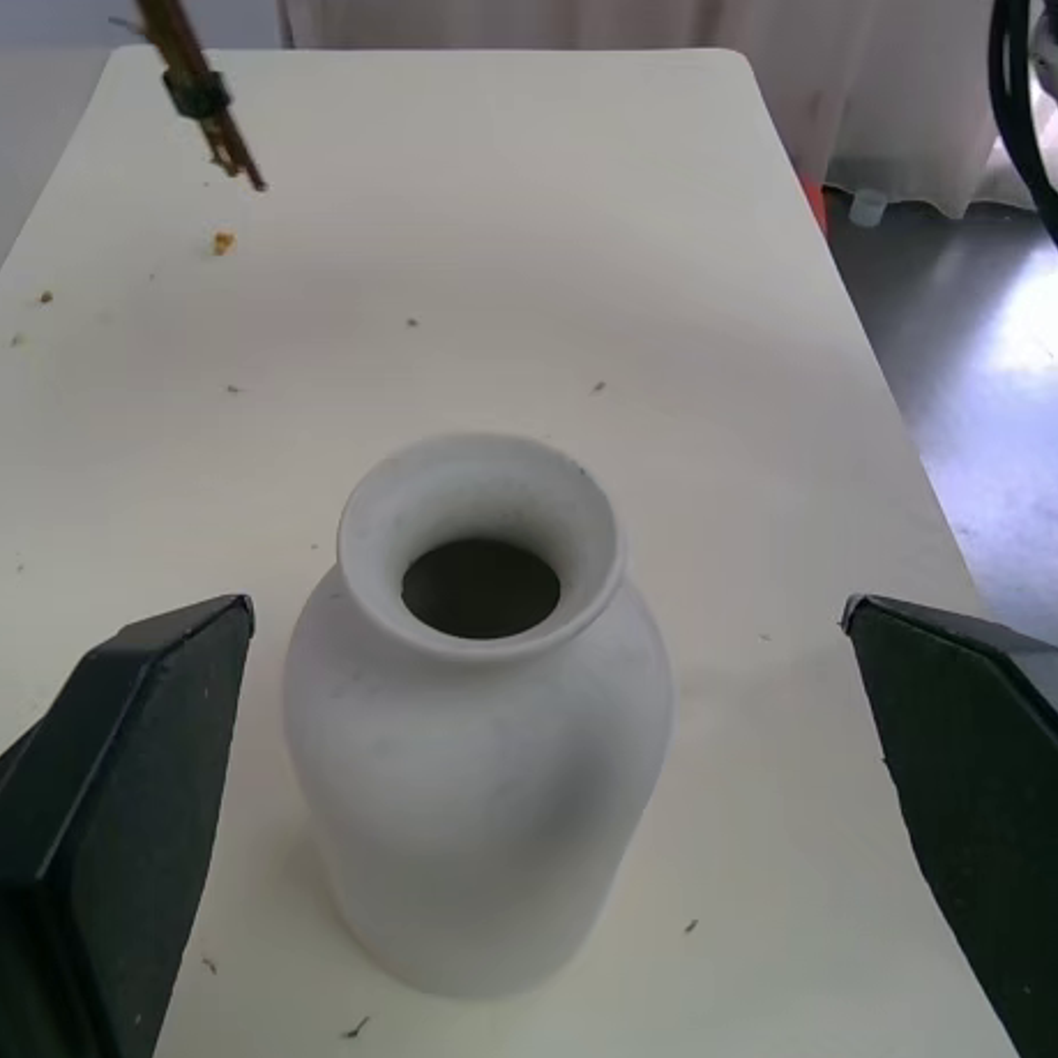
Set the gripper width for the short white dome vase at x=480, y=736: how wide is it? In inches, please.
approximately 2.8 in
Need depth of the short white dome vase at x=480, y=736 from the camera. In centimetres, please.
approximately 14.2 cm
